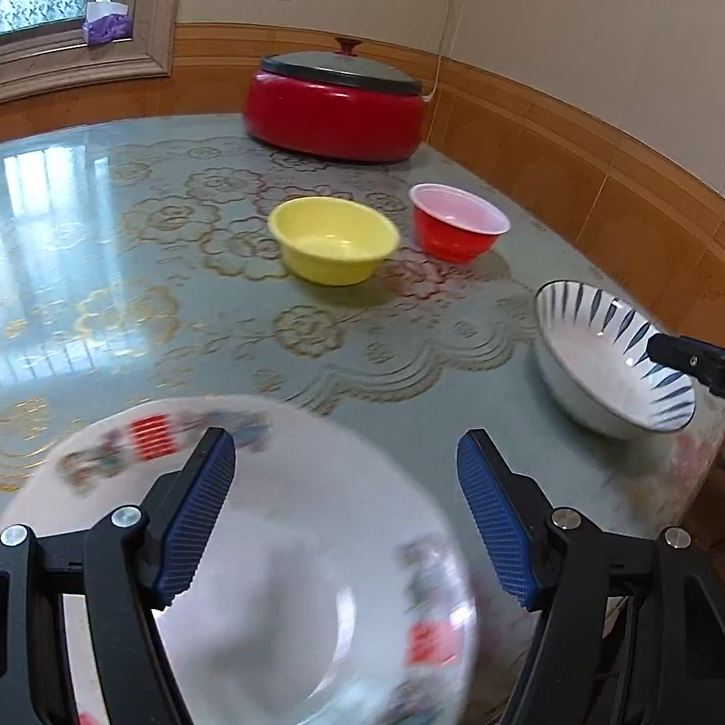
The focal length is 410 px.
Measure the yellow bowl at (331, 240) to the red electric pot at (327, 103), straight line. Answer in mm. Tell me briefly.
Answer:
It comes to 285 millimeters.
Of the red electric pot at (327, 103) and the yellow bowl at (331, 240), which one is farther from the camera? Tell me briefly.
Answer:
It's the red electric pot.
Give me the width of the small red bowl at (457, 236), please. Answer in mm. Tell me briefly.
Answer:
Roughly 93 millimeters.
